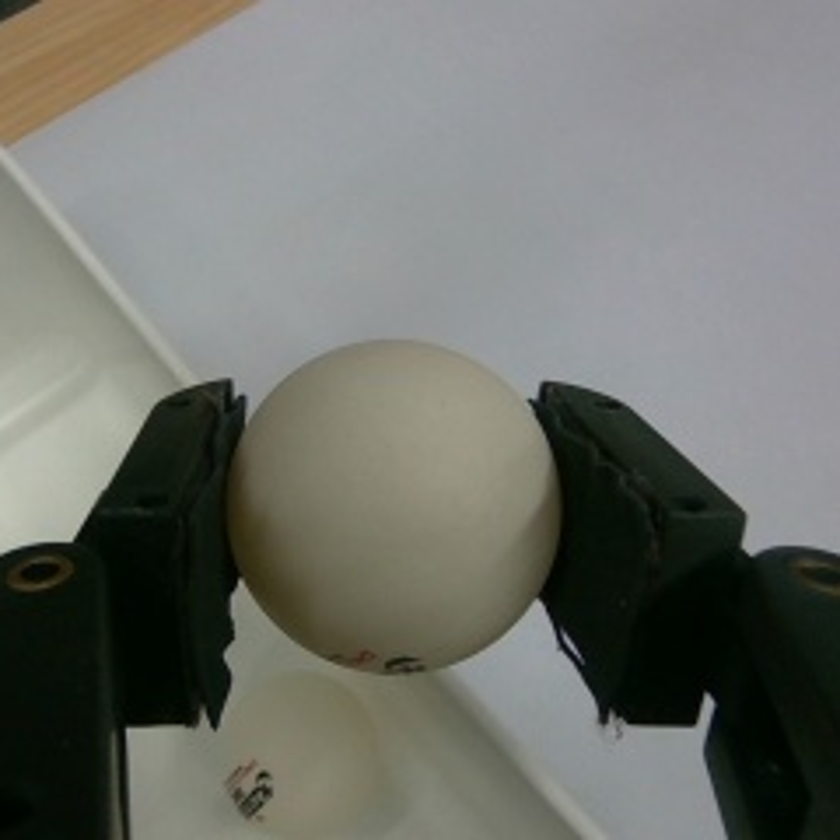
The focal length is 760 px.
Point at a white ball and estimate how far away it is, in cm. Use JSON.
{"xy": [393, 495], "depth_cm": 7.7}
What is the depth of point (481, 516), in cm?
7.9
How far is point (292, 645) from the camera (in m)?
0.225
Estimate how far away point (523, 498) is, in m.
0.084
